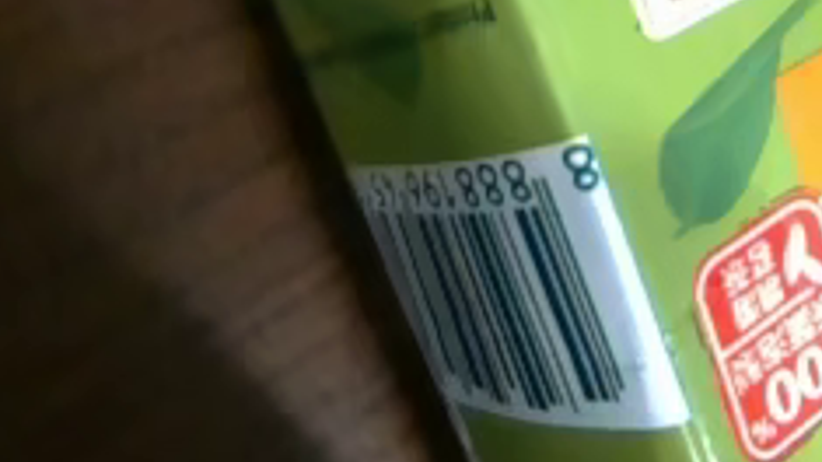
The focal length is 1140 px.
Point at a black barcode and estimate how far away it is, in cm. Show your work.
Location: (484, 271)
Edges: (465, 211), (548, 411)
Apparent span = √((548 − 465)² + (411 − 211)²) = 217 px
Actual span ≈ 1.5 cm
Depth = focal length × actual span / apparent span = 1140 × 1.5 / 217 = 7.9 cm
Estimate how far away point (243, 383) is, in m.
0.098
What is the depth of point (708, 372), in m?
0.073
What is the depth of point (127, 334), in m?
0.094
